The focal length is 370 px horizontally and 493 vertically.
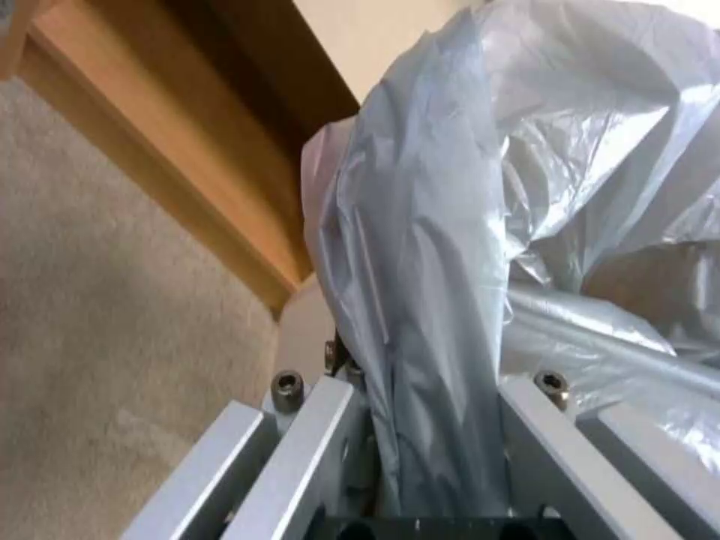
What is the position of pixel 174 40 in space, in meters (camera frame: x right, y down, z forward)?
(-0.256, -0.237, 0.500)

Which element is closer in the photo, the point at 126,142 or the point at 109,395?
the point at 109,395

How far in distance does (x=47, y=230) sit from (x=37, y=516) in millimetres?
195

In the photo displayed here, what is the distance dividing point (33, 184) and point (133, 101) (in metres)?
0.116

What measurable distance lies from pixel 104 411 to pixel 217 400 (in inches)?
4.93

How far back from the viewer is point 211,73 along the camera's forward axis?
0.544 m

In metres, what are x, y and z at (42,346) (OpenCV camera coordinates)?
(-0.286, 0.052, 0.326)

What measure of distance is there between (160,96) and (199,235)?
13.7cm

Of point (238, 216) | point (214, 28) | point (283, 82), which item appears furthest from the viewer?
point (283, 82)

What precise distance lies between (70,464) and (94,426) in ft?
0.097

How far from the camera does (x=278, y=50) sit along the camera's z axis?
64.9 centimetres

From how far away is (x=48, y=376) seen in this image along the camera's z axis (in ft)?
1.060

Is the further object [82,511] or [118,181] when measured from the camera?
[118,181]

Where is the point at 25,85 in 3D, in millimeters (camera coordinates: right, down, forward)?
(-354, -146, 385)

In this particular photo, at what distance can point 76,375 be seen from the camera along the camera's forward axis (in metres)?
0.340

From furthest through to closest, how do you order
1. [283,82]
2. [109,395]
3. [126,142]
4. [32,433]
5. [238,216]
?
1. [283,82]
2. [238,216]
3. [126,142]
4. [109,395]
5. [32,433]

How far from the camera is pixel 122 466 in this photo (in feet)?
1.138

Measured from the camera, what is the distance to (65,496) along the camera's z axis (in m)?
0.307

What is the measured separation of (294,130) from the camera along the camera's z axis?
0.697 m

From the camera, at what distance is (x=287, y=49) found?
2.118ft

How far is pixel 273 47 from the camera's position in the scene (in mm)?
646

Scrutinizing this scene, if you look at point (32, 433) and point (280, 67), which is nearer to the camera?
point (32, 433)

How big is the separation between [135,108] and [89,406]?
0.241 m
